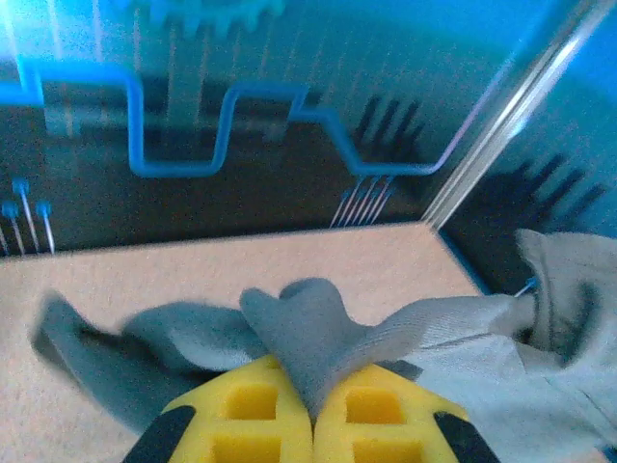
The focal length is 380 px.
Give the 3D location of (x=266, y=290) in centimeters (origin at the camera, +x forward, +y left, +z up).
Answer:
(63.2, 7.0, -10.1)

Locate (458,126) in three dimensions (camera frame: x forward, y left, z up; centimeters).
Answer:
(72.3, -29.0, 20.1)

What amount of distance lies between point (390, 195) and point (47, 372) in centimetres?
65.7

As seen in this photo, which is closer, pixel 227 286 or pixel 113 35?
pixel 113 35

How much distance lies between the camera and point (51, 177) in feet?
1.580

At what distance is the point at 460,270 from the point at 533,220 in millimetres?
182

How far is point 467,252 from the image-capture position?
33.89 inches

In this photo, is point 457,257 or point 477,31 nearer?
point 477,31

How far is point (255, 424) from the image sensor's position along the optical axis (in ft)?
0.197

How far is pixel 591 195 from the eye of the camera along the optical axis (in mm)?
626

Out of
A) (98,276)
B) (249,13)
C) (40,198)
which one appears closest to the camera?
(249,13)

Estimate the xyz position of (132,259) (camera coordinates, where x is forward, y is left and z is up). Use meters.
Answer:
(0.593, 0.279, -0.046)

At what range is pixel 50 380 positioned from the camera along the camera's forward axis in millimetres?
446

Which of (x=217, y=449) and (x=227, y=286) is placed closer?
(x=217, y=449)

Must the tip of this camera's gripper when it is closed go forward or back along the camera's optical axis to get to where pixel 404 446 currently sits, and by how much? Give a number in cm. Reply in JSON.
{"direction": "back", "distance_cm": 3.5}

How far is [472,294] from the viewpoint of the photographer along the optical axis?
0.782 meters

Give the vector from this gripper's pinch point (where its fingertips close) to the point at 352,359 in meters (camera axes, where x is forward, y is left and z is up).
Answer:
(-0.012, -0.008, 0.007)

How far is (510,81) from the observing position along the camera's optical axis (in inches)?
26.82

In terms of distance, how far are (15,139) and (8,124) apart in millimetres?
19

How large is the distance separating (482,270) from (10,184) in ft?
2.798

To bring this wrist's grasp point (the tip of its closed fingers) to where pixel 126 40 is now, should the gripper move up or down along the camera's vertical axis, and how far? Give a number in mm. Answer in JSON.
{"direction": "up", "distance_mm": 241}

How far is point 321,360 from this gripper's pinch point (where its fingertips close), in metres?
0.013

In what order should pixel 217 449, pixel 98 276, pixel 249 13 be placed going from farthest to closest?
pixel 98 276 → pixel 249 13 → pixel 217 449

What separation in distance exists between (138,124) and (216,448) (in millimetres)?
495

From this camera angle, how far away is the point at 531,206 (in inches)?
28.26

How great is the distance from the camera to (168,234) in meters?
0.635

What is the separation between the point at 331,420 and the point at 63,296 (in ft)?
1.895
